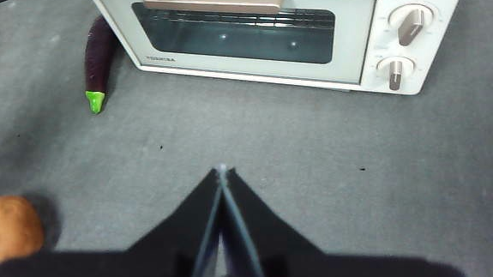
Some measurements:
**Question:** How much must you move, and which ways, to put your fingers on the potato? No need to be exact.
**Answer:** Left by 235 mm / down by 204 mm / forward by 243 mm.

